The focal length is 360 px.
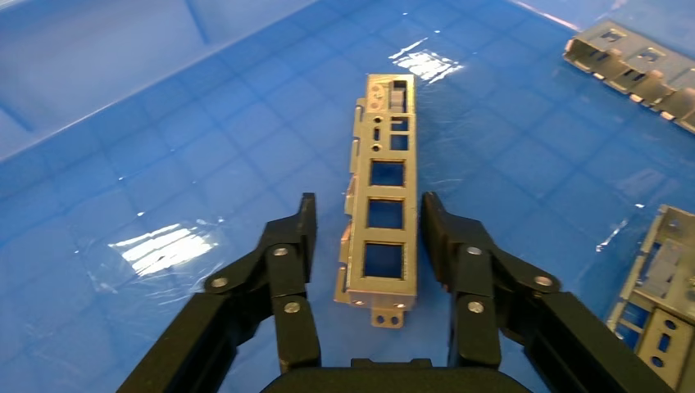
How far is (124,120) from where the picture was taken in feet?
0.77

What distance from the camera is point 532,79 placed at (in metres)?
0.22

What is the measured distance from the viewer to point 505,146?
0.20 metres

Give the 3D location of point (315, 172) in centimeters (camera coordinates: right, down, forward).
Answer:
(-1.8, -1.6, 20.0)

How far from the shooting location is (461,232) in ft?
0.43

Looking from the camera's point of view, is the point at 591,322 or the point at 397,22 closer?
the point at 591,322

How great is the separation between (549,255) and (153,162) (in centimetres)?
22.1

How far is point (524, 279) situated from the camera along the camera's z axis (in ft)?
0.35

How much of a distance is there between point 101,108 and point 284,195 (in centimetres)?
15.6

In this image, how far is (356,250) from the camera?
0.14 meters

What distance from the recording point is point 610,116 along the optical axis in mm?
201

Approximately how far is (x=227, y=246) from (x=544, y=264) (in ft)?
0.50

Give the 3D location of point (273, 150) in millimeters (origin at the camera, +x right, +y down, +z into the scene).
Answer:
(-44, -30, 211)

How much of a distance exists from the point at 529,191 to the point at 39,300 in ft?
0.82

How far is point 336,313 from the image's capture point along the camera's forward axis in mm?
159

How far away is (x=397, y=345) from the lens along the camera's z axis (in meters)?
0.15

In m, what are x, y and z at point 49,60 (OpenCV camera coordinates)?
(-0.177, -0.084, 0.209)

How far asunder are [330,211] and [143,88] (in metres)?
0.17

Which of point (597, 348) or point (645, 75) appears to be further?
point (645, 75)

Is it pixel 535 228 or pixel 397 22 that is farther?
pixel 397 22

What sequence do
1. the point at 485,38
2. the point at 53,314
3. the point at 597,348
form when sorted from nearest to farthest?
1. the point at 597,348
2. the point at 53,314
3. the point at 485,38

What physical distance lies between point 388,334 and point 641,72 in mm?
202

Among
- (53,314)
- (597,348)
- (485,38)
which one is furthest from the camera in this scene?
(485,38)
